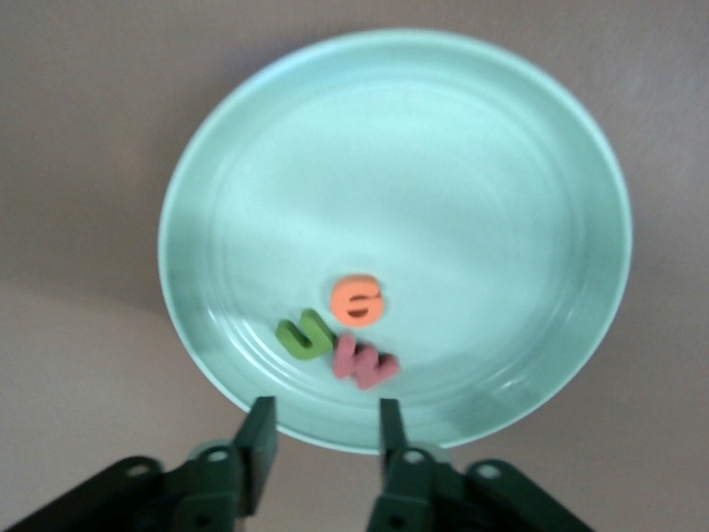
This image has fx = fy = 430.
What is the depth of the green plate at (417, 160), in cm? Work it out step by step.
True size ≈ 19.0 cm
Edges: (160, 260), (631, 219)
Size in pixels = √((631 − 160)² + (260 − 219)²) = 473 px
Depth = focal length × true size / size in pixels = 430 × 19.0 / 473 = 17.3 cm
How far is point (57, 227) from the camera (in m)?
0.200
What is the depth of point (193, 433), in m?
0.258
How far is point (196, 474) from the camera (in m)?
0.109
